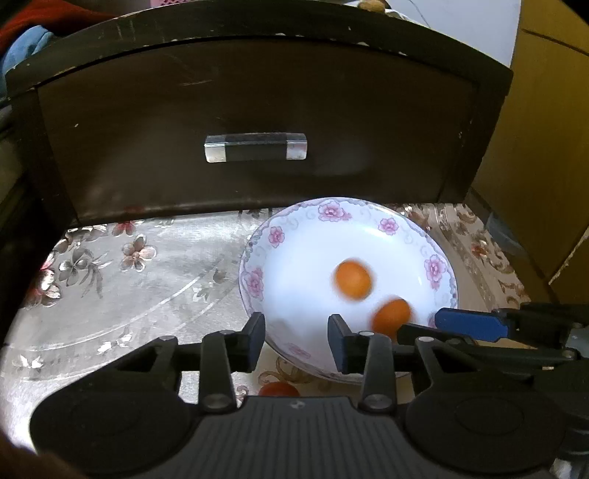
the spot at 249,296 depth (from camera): 7.6 in
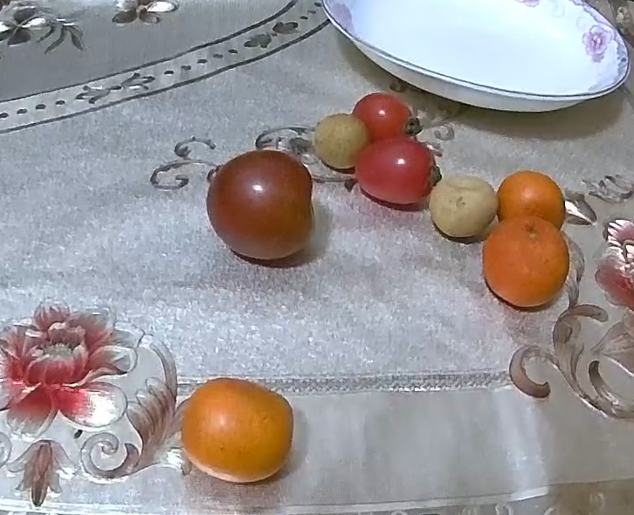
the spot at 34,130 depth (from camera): 11.9 in
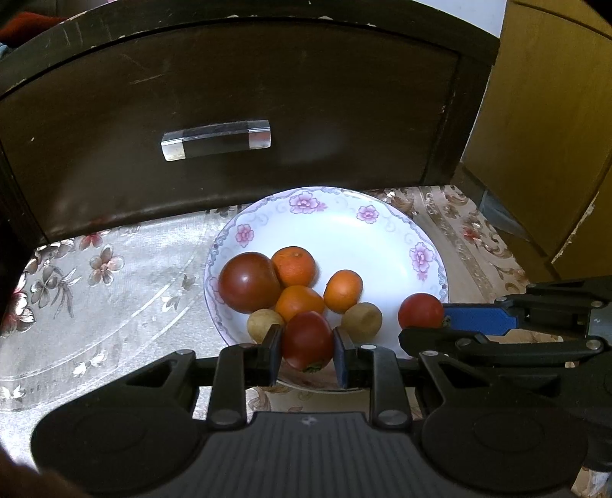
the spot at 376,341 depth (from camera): 7.6 in
